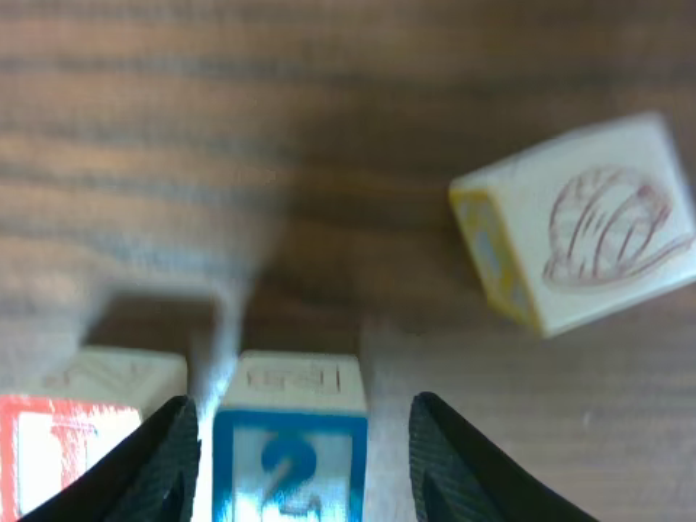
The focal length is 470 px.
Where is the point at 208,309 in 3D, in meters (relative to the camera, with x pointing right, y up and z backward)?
(-0.035, -0.012, -0.115)

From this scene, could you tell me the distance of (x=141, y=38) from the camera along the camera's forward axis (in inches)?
4.17

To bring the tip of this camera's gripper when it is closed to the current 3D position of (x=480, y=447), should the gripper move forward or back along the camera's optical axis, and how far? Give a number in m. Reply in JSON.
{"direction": "back", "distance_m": 0.019}

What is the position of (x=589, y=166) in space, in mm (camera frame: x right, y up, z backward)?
(41, 16, -85)

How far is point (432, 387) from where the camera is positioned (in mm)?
122

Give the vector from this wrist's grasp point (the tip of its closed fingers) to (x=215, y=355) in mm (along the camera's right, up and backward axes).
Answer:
(-23, 10, -22)

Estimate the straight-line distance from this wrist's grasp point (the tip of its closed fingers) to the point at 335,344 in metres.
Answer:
0.03

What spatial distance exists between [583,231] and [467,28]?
0.06 metres

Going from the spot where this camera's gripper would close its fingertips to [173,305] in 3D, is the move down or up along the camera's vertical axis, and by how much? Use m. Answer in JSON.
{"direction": "up", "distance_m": 0.023}

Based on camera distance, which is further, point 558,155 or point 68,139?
point 68,139

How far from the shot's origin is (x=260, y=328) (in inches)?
4.55

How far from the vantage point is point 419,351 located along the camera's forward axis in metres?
0.12

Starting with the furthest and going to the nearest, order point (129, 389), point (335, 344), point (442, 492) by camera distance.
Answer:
1. point (335, 344)
2. point (129, 389)
3. point (442, 492)

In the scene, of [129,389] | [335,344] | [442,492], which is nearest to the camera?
[442,492]

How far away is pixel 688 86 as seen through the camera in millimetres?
116

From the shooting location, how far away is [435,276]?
11.6 cm

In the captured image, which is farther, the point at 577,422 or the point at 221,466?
the point at 577,422

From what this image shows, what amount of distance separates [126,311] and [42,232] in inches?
1.13

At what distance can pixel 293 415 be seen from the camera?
0.09m

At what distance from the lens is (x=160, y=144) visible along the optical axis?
0.358 feet

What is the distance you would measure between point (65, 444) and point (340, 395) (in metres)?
0.06

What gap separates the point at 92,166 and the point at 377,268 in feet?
0.24

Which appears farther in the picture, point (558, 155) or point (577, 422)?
point (577, 422)

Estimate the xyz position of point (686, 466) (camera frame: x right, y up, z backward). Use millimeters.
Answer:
(85, -52, -128)

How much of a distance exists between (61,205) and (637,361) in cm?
14.8

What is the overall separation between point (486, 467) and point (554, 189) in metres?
0.05

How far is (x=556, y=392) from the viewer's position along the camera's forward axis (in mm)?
124
